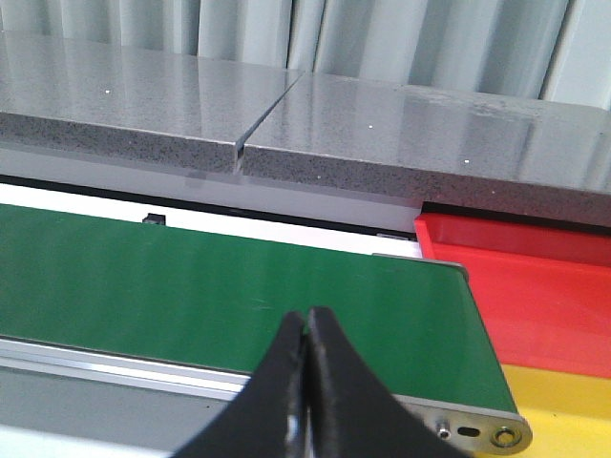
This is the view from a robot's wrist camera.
Along the camera's viewing axis, the spot at pixel [194, 38] is 46.6 inches out.
The estimated depth of the spot at pixel [414, 443] from the camera is 2.4 inches.
From the lens, the spot at pixel [300, 349] is about 3.6 inches away.
The distance from the camera to the spot at pixel [27, 107] comes out to 22.9 inches.
Between the spot at pixel [381, 51] and the spot at pixel [467, 187], the one more in the foreground is the spot at pixel [467, 187].
The z-distance from the camera to the spot at pixel [470, 319] is 12.8 inches.
The real-world distance between the spot at pixel [194, 38] and the spot at pixel [467, 187] is approximately 35.5 inches.
